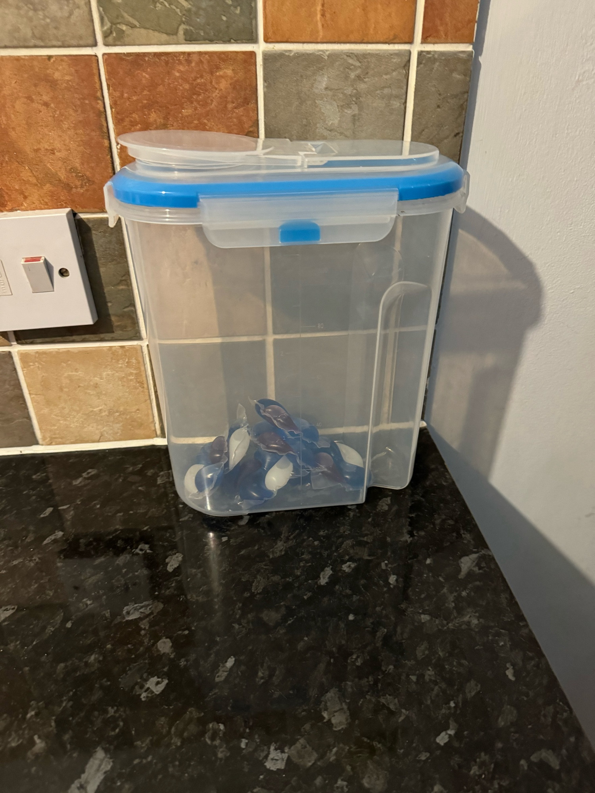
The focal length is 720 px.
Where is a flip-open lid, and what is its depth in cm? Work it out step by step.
Position in the image: (280, 187)
Endpoints: (108, 184), (464, 190)
Apparent size = √((464 − 108)² + (190 − 184)²) = 356 px
True size ≈ 19.7 cm
Depth = focal length × true size ÷ apparent size = 720 × 19.7 ÷ 356 = 39.8 cm
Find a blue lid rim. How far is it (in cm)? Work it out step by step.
Position in the image: (286, 186)
Endpoints: (115, 193), (462, 179)
Apparent size = √((462 − 115)² + (193 − 179)²) = 347 px
True size ≈ 18.9 cm
Depth = focal length × true size ÷ apparent size = 720 × 18.9 ÷ 347 = 39.2 cm
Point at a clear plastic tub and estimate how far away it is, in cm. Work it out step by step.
Position in the image: (286, 308)
Endpoints: (277, 140), (299, 505)
Apparent size = √((299 − 277)² + (505 − 140)²) = 366 px
True size ≈ 22.2 cm
Depth = focal length × true size ÷ apparent size = 720 × 22.2 ÷ 366 = 43.7 cm
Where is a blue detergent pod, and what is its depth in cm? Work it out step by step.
Position in the image: (206, 468)
Endpoints: (190, 495), (223, 437)
Apparent size = √((223 − 190)² + (495 − 437)²) = 67 px
True size ≈ 4.5 cm
Depth = focal length × true size ÷ apparent size = 720 × 4.5 ÷ 67 = 48.4 cm
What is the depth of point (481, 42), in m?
0.477
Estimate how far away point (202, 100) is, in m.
0.469
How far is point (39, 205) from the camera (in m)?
0.491
